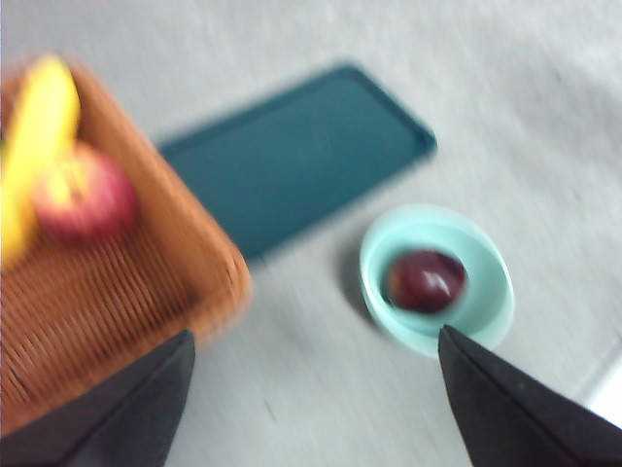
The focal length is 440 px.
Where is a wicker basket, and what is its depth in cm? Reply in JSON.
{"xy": [87, 308], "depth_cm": 33.6}
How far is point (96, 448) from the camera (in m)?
0.078
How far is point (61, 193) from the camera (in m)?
0.311
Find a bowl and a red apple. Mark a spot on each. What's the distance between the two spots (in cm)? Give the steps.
Bowl: pixel (482, 311), depth: about 35.3 cm
Red apple: pixel (85, 201), depth: about 30.9 cm
Difference across the image: about 30.5 cm
Depth difference = 35.3 - 30.9 = 4.4 cm
Distance = sqrt(difference across the image^2 + depth difference^2) = sqrt(30.5^2 + 4.4^2) = 30.8 cm
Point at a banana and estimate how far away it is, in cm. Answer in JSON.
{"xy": [42, 128], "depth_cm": 34.5}
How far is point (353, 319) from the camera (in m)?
0.376
